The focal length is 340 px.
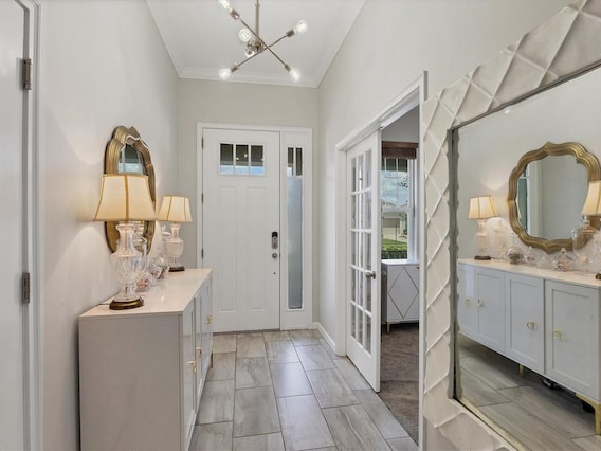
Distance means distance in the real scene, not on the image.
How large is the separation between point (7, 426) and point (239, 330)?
116 inches

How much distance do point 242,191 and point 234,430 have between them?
2527 mm

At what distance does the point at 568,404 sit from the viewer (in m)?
0.99

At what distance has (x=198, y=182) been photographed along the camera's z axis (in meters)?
3.87

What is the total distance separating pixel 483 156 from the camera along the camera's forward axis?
131cm

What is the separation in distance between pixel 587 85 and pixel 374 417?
215 cm

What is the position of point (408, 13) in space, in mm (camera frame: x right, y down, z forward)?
(615, -1202, 1898)

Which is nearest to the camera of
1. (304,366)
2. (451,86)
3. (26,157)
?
(26,157)

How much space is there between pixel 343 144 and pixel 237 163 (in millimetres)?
1426

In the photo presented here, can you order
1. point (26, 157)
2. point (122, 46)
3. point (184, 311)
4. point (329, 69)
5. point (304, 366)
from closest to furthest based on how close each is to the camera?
point (26, 157)
point (184, 311)
point (122, 46)
point (304, 366)
point (329, 69)

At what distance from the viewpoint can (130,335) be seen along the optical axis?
5.17 feet

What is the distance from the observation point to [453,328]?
57.5 inches

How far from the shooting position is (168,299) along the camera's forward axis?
74.0 inches

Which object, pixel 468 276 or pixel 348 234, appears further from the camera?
pixel 348 234

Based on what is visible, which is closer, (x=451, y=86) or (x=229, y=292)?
(x=451, y=86)

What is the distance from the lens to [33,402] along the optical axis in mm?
1212

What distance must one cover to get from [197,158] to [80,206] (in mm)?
2382

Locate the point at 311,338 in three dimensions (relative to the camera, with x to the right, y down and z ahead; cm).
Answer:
(13, 127, 377)

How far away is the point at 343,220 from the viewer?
3293mm

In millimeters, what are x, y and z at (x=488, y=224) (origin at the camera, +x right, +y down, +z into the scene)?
(727, -2, 1294)

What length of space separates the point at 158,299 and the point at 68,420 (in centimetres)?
64

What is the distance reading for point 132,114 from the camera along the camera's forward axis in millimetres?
2341
